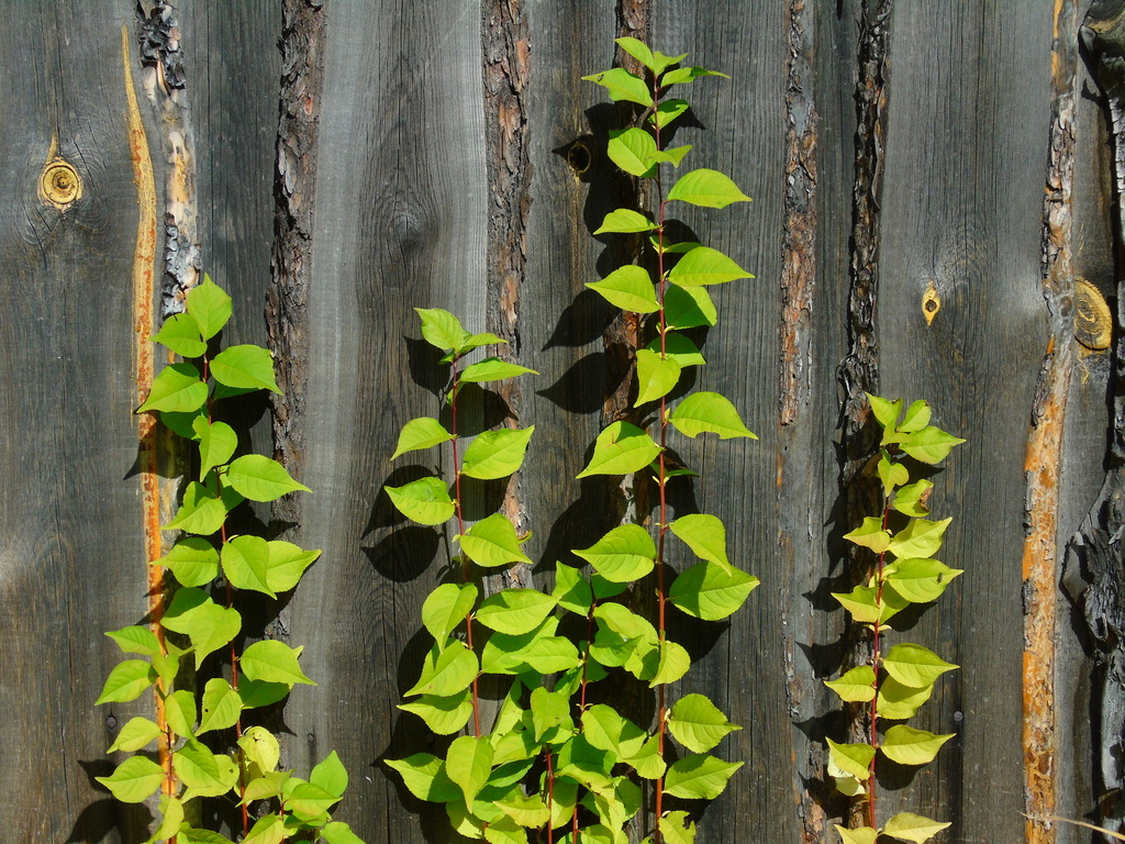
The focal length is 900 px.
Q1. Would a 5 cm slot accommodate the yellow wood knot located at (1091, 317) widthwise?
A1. Yes.

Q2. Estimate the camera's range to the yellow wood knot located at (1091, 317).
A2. 75.4 cm.

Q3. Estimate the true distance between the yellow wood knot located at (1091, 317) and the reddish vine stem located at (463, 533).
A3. 55.6 cm.

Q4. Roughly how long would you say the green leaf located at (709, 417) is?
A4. 6.7 cm.

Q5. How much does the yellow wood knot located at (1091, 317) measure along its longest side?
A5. 6.2 cm.

